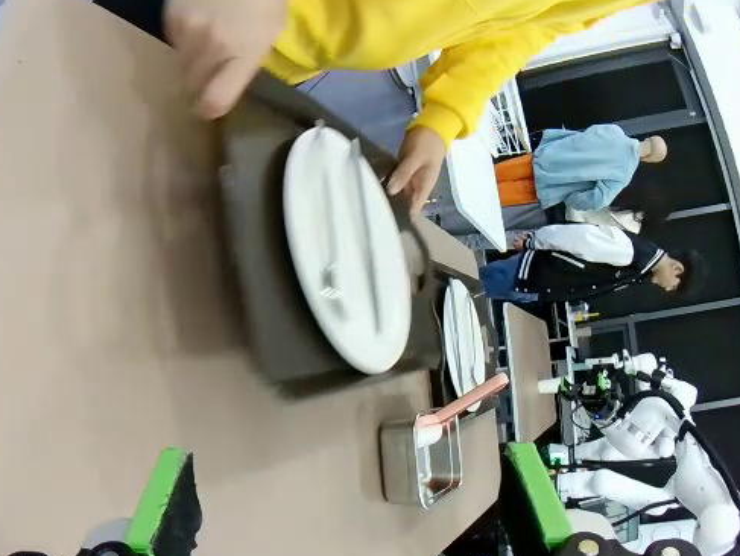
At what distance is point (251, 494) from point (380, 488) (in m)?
0.259

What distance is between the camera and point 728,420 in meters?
3.809

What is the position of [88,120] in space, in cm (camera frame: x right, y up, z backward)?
(-20.4, 11.8, -35.8)

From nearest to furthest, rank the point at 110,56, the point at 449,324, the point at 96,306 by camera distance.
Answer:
1. the point at 96,306
2. the point at 110,56
3. the point at 449,324

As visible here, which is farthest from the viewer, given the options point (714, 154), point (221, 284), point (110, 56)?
point (714, 154)

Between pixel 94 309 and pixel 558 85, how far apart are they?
5152 mm

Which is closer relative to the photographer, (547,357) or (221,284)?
(221,284)

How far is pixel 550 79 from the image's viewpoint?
4788 mm

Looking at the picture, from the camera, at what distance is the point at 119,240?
0.372 metres

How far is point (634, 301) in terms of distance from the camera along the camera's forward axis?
4432mm

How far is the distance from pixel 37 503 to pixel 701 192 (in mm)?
4935

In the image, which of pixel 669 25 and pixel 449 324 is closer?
pixel 449 324

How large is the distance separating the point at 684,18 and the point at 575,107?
1.391 metres

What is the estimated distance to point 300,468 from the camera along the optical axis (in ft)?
1.712

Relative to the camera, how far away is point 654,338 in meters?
4.275

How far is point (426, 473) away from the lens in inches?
31.13

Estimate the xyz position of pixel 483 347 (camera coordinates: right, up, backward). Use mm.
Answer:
(248, -148, -1174)

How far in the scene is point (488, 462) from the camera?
3.760 feet

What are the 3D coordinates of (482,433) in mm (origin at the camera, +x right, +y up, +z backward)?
(242, -329, -1128)

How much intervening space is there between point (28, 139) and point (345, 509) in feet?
1.610

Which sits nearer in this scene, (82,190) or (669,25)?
(82,190)

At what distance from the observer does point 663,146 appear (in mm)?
2957

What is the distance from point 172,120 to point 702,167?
15.753 ft
